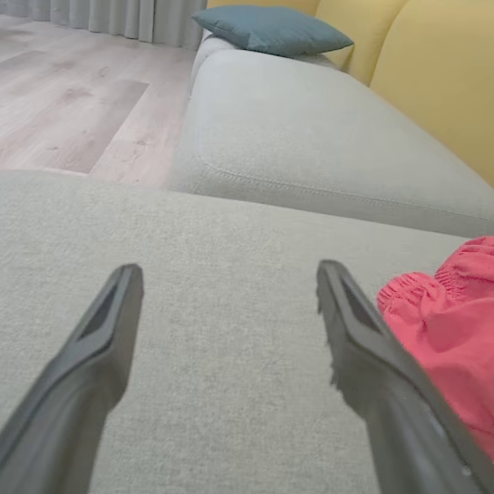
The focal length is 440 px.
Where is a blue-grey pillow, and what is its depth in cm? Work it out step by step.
Location: (268, 29)
Opposite edges: (193, 17), (351, 42)
Size in pixels = √((351 − 193)² + (42 − 17)²) = 160 px
Actual size ≈ 64.0 cm
Distance from the camera = focal length × actual size / size in pixels = 440 × 64.0 / 160 = 176.0 cm
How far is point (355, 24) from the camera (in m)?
1.79
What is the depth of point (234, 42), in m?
1.64
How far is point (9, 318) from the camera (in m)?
0.27
